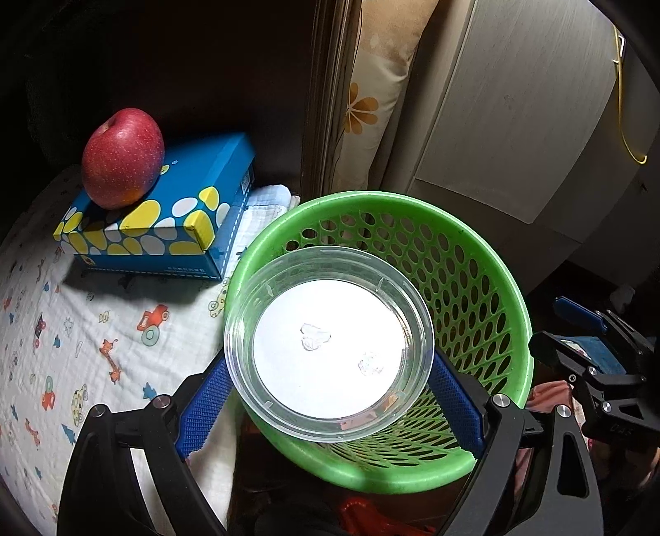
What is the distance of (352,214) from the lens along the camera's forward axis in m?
0.257

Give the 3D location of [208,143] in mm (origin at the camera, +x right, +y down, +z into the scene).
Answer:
(-128, -145, 219)

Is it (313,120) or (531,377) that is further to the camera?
(313,120)

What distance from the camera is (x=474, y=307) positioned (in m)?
0.256

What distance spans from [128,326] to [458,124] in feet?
1.975

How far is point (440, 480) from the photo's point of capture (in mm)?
113

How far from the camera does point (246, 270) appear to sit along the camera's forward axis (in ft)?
0.601

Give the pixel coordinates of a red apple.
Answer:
(122,163)

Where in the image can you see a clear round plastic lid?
(327, 342)

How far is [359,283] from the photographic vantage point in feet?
0.428

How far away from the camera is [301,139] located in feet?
0.832

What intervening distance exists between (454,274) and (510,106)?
38.1 centimetres

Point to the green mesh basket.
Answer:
(487, 288)

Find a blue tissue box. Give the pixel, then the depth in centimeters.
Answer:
[164, 215], 16.3 centimeters

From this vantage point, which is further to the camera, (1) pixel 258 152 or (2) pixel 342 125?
(2) pixel 342 125

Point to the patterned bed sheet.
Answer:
(62,337)

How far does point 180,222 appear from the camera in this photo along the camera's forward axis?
159 millimetres

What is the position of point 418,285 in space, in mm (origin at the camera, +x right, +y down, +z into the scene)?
(118, 6, 324)

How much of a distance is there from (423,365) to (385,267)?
53mm

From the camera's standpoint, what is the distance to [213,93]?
20.2 cm

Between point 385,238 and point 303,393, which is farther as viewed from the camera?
point 385,238

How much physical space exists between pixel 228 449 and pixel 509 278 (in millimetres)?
301
